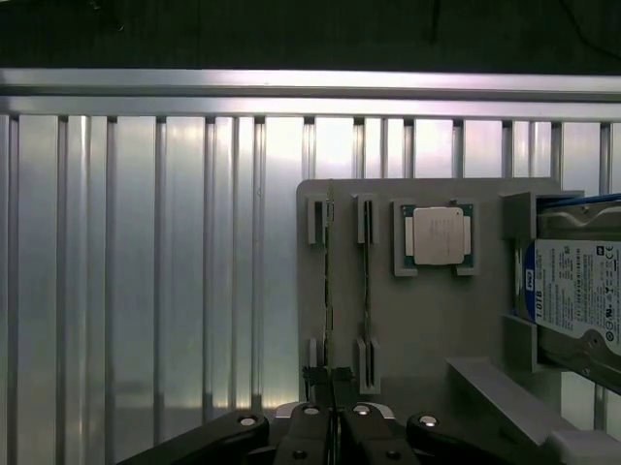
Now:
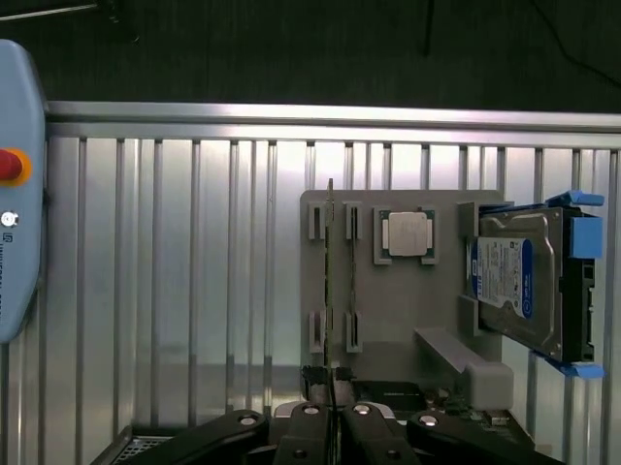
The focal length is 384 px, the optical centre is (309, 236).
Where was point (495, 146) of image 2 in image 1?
[549, 121]
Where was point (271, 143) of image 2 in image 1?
[258, 121]
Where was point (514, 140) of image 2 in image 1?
[574, 114]
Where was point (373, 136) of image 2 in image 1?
[390, 109]
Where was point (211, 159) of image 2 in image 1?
[180, 141]
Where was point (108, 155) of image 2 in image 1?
[47, 138]
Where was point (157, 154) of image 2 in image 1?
[111, 136]
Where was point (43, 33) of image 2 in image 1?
[19, 22]
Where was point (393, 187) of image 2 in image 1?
[417, 175]
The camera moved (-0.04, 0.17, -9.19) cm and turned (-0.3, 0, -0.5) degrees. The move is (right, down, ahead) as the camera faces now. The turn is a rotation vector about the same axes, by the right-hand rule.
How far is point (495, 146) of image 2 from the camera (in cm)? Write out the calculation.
Same point in image 1: (549, 121)
Lens distortion: small
Without the rotation = (549, 121) rotated by (0.3, 0, 0.5) degrees = (550, 121)
Parallax in x = 550 - 495 = 55 px
Pixels from centre = 550 - 309 = 241 px
Depth = (focal length × move right - pixels from centre × move ahead) / parallax = (384 × (-0.04) - 241 × (-9.19)) / 55 = (-15.36 - (-2214.79)) / 55 = 2199.43 / 55 = 40.0 cm
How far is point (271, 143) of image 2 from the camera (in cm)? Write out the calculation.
Same point in image 1: (258, 121)
Lens distortion: small
Without the rotation = (258, 121) rotated by (0.3, 0, 0.5) degrees = (259, 118)
Parallax in y = 118 - 143 = -25 px
Pixels from centre = 118 - 236 = -118 px
Depth = (focal length × move down - pixels from centre × move ahead) / parallax = (384 × 0.17 - (-118) × (-9.19)) / (-25) = (65.28 - 1084.42) / (-25) = -1019.14 / (-25) = 40.8 cm
